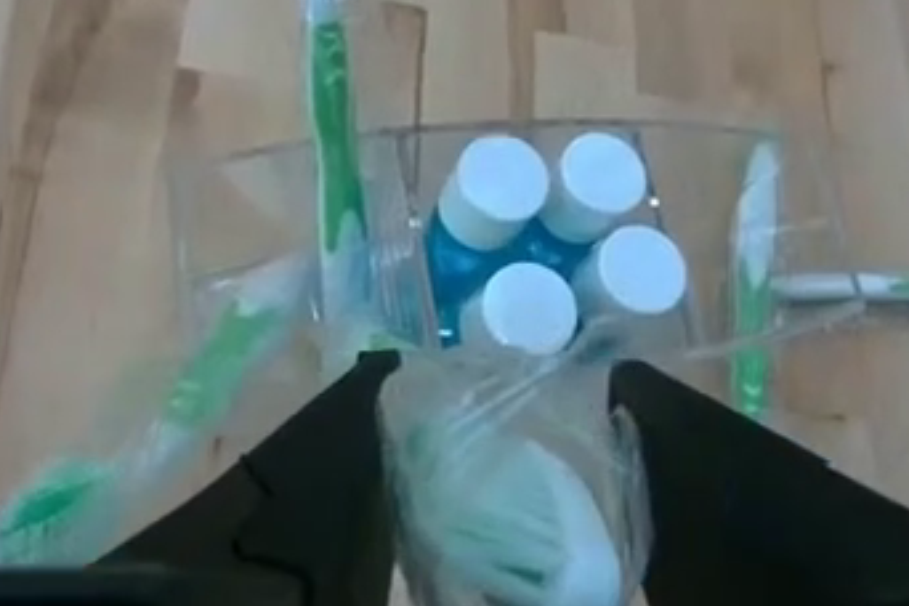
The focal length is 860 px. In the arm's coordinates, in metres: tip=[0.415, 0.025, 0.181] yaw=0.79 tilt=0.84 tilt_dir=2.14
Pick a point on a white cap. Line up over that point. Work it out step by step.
White cap: at (596, 192)
Where the gripper would land: (339, 552)
Gap right in the image ≈ 0.046 m
Gap up in the image ≈ 0.071 m
Image right, in the arm's axes = (cos(yaw), sin(yaw)) = (cos(0.79), sin(0.79)) = (0.704, 0.710)
Image up, in the arm's axes = (-sin(yaw), cos(yaw)) = (-0.710, 0.704)
Move = gap right × image right + gap up × image up = 0.046 × (0.704, 0.710) + 0.071 × (-0.710, 0.704) = (-0.018, 0.083) m
New position = tip + move = (0.415, 0.025) + (-0.018, 0.083) = (0.397, 0.108) m
Length of the move = √((-0.018)² + 0.083²) = 0.085 m
Lined up to begin with (within 0.02 m)? 0.085 ≥ 0.02, so no
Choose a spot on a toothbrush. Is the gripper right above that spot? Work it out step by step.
Toothbrush: at (756, 208)
Where the gripper would land: (339, 552)
Gap right in the image ≈ 0.155 m
Gap up in the image ≈ 0.127 m
Image right, in the arm's axes = (cos(yaw), sin(yaw)) = (cos(0.79), sin(0.79)) = (0.704, 0.710)
Image up, in the arm's axes = (-sin(yaw), cos(yaw)) = (-0.710, 0.704)
Move = gap right × image right + gap up × image up = 0.155 × (0.704, 0.710) + 0.127 × (-0.710, 0.704) = (0.019, 0.199) m
New position = tip + move = (0.415, 0.025) + (0.019, 0.199) = (0.434, 0.224) m
Length of the move = √(0.019² + 0.199²) = 0.200 m
Lined up (within 0.02 m)? 0.200 ≥ 0.02, so no
